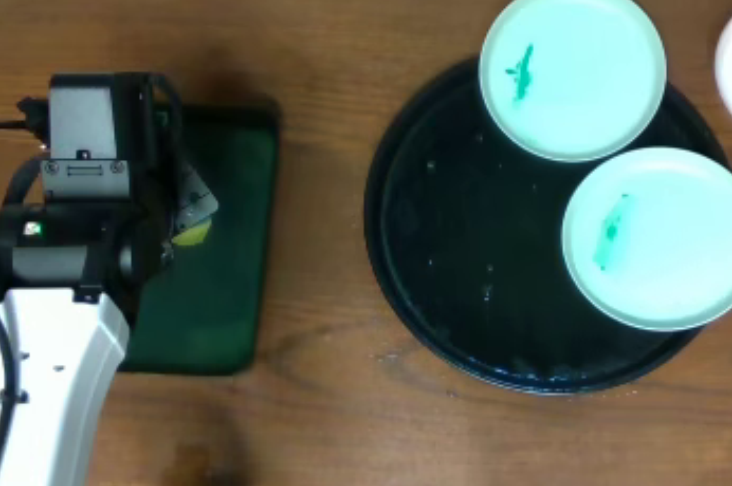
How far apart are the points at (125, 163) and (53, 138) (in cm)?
4.3
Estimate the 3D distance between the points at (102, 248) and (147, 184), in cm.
13.3
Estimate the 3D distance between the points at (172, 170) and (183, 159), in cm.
1.1
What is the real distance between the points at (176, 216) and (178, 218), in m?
0.002
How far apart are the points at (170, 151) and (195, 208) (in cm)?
4.4
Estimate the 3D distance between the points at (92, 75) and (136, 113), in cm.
3.7
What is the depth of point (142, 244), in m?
0.536
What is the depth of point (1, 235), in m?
0.507
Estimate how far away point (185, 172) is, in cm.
68.4
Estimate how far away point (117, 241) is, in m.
0.512
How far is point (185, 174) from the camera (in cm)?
68.4
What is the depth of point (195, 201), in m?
0.689
